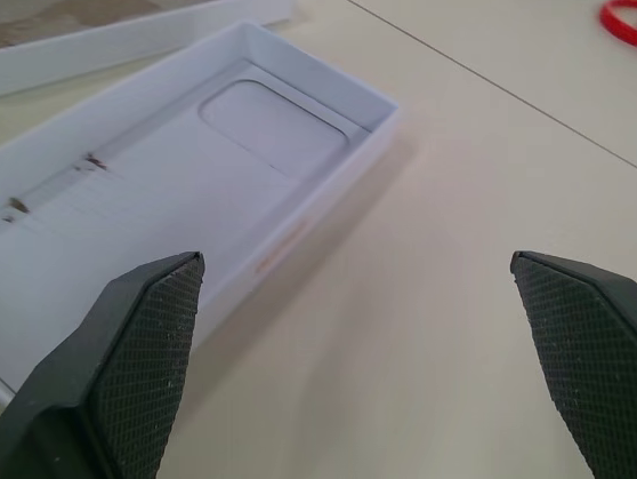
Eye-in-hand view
Looking through the camera, the spot at <37, 249> is about 16.9 cm away.
From the viewpoint of this photo, the spot at <9, 36> is 23.6 cm away.
In this image, the depth of the spot at <248, 81> is roughly 24.9 cm.
The actual distance between the spot at <9, 36> and the spot at <37, 249> is close to 14.3 cm.
From the viewpoint of this photo, the spot at <224, 228> is 18.8 cm away.
Of the spot at <435, 40> and the spot at <266, 56>, the camera is closer to the spot at <266, 56>.
